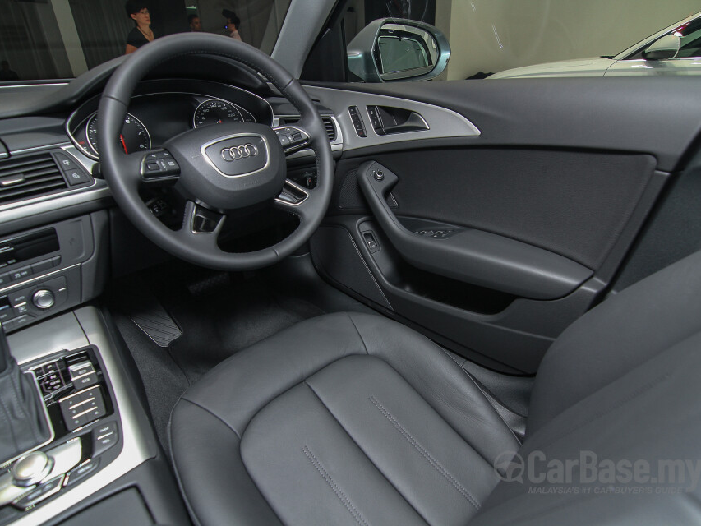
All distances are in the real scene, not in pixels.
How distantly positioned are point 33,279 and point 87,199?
0.62ft

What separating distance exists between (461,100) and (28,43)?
1.16m

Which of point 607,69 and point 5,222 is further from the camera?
point 607,69

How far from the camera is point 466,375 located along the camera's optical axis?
37.3 inches

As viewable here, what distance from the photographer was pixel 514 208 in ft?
3.67

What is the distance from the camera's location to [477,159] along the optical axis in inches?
45.4

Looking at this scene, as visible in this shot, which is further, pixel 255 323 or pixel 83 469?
pixel 255 323

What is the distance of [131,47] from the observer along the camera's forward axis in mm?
1221

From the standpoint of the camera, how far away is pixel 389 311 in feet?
4.71

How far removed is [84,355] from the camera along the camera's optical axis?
0.90m

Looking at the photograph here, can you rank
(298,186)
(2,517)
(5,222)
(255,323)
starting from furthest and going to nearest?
(255,323) → (298,186) → (5,222) → (2,517)

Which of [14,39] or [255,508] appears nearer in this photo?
[255,508]

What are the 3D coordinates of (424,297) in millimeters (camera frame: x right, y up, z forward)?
(219, -101, 1313)

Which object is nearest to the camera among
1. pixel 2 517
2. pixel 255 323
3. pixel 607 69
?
pixel 2 517

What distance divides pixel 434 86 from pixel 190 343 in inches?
43.3

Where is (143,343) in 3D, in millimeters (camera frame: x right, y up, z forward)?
(-586, -229, 1291)

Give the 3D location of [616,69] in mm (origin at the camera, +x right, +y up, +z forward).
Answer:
(771, 560, 1269)

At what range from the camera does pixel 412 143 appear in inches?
50.0

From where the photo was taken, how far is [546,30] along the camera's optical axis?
2.60 meters

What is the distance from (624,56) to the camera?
1491 mm

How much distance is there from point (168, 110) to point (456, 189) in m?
0.78

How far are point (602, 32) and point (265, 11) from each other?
5.06 ft

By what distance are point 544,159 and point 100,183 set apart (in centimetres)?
98
